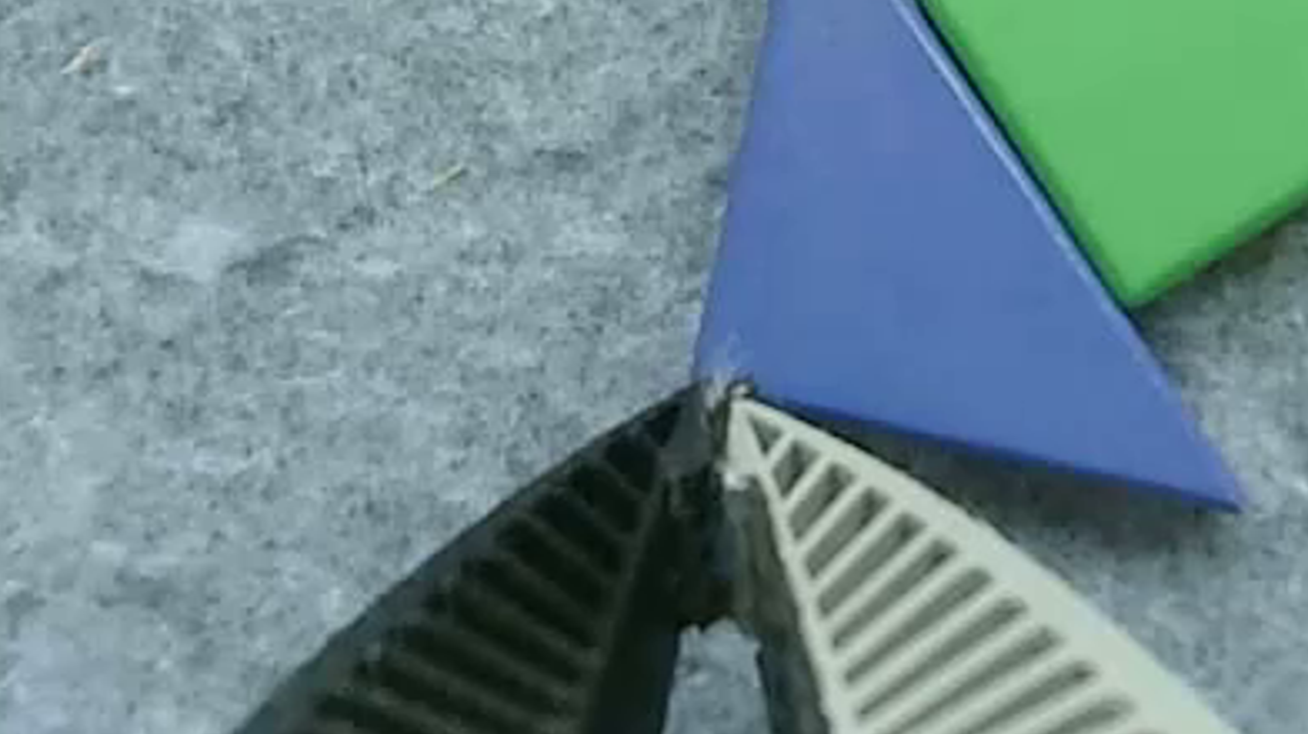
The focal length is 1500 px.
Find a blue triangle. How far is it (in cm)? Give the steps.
Location: (899, 288)
Endpoints: (745, 378), (1032, 183)
Apparent size = √((1032 − 745)² + (378 − 183)²) = 347 px
True size ≈ 2.9 cm
Depth = focal length × true size ÷ apparent size = 1500 × 2.9 ÷ 347 = 12.5 cm
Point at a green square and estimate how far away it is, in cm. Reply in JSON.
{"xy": [1196, 25], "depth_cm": 12.4}
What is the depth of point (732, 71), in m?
0.140
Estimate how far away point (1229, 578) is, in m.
0.129
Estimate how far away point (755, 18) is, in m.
0.140
